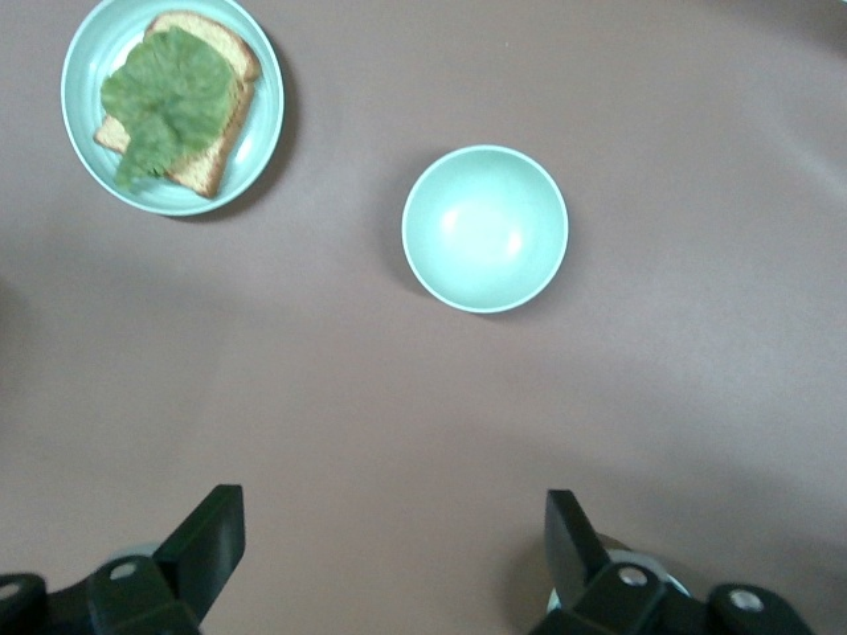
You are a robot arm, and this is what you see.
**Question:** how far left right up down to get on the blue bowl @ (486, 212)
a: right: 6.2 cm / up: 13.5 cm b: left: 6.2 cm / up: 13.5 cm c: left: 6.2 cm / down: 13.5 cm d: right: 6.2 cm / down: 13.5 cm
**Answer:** a: right: 6.2 cm / up: 13.5 cm

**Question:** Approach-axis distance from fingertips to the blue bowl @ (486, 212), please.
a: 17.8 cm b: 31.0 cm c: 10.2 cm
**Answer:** b: 31.0 cm

